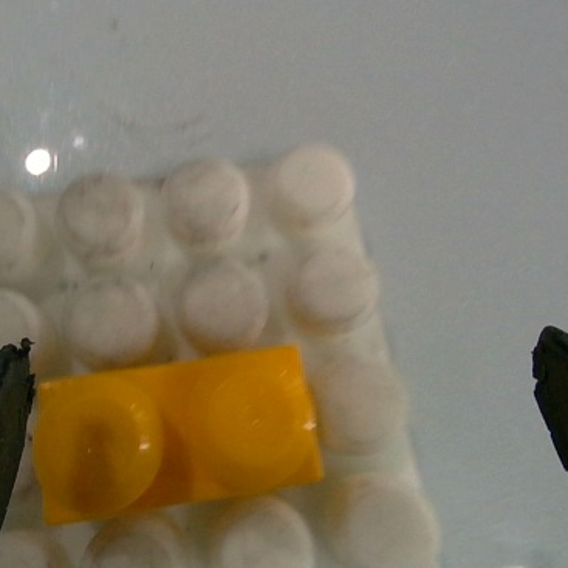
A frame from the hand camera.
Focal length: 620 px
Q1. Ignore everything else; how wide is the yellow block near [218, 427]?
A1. 2.9 cm

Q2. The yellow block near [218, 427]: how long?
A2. 6.0 cm

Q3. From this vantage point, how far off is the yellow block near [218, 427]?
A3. 12.8 cm

